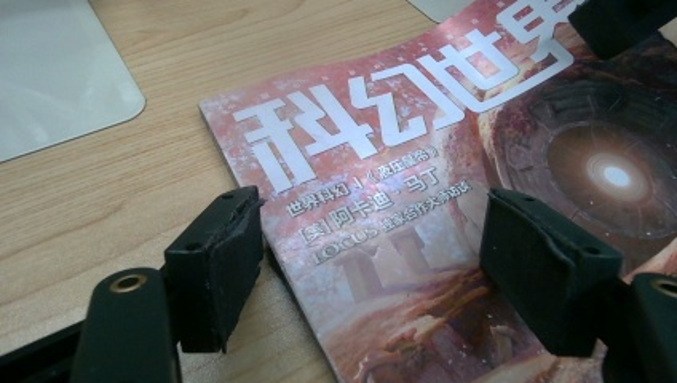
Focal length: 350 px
How far is the point at (x=288, y=26) from me, looking through this camera? 17.8 cm
Work out whether the point at (x=554, y=43) or the point at (x=451, y=366) is the more distant one. The point at (x=554, y=43)
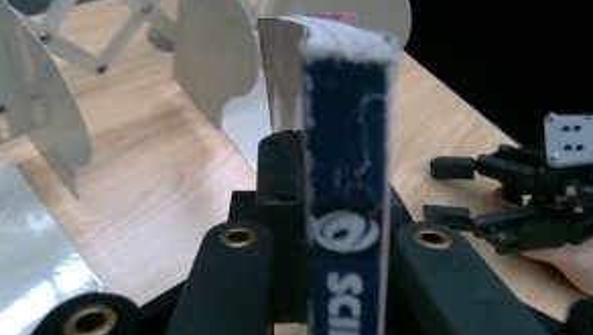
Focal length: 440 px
How far is the point at (x=90, y=63) from me, looking through this camera? 31.9 cm
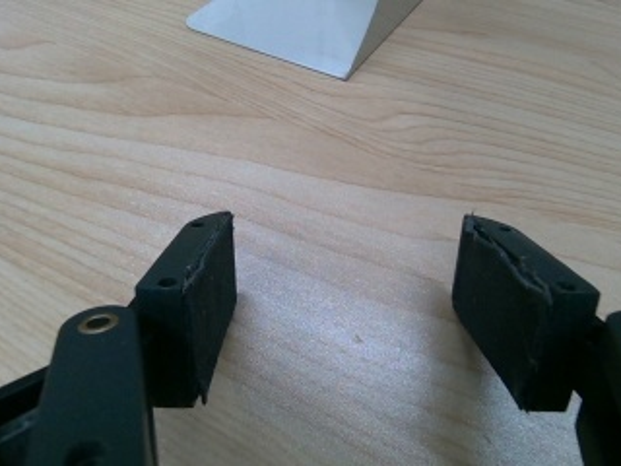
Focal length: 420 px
How far is the point at (x=144, y=307) from me, looking through this camera? 6.7 cm
